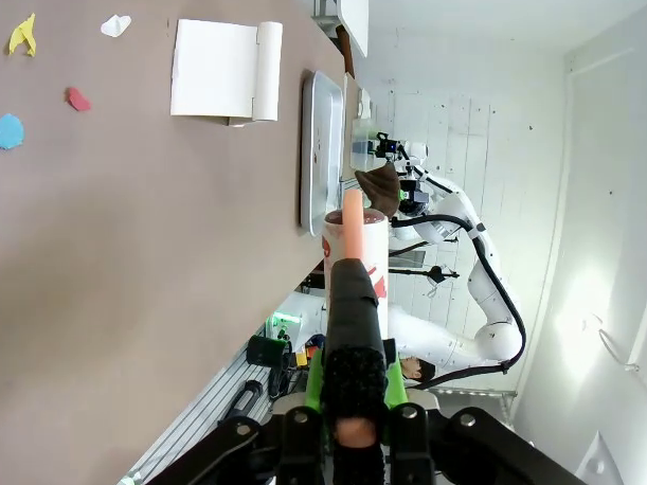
From the camera, how far is pixel [546, 88]? (in m) 3.24 meters
From this vantage point, how far off is pixel [341, 348]? (in m) 0.12 meters
Based on this photo, what's the distance between pixel [341, 348] and pixel [551, 383]? (in m) 4.04 meters
How far is pixel [546, 88] located from pixel [619, 259]? (in m) 1.96 meters
What's the front-to-back distance from pixel [619, 259] to pixel [493, 111], relative to the camera? (in m) 1.20 meters
Compute the depth of pixel [625, 47] in camera coordinates. (in m) 1.99 meters
Find the depth of pixel [392, 103]. (in m) 3.70 meters
